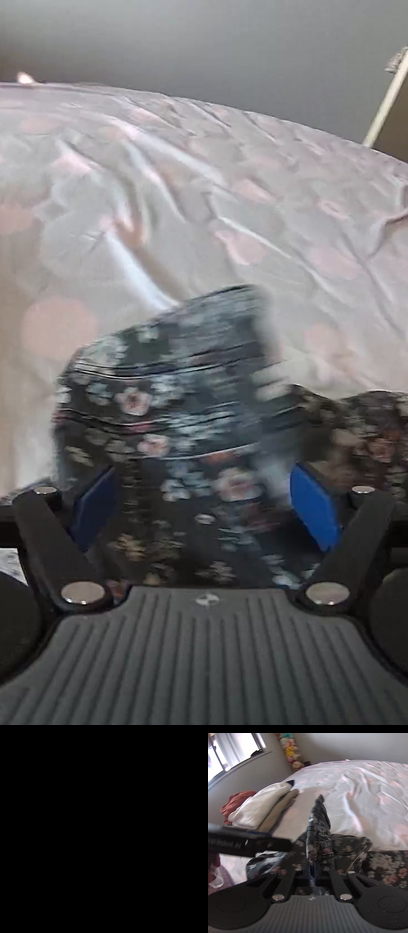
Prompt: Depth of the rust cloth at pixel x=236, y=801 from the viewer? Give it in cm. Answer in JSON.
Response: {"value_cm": 58.4}

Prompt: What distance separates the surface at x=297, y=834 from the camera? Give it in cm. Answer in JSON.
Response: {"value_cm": 38.7}

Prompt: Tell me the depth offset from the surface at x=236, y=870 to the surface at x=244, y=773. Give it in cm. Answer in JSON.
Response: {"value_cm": 95.4}

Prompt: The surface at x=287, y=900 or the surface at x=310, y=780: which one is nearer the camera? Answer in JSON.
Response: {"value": "surface at x=287, y=900"}

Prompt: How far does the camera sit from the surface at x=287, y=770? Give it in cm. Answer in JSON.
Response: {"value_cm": 195.2}

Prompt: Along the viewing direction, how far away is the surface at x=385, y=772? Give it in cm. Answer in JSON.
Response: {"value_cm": 54.2}

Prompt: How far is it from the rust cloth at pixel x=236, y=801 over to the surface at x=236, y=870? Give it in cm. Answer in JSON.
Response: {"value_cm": 43.8}

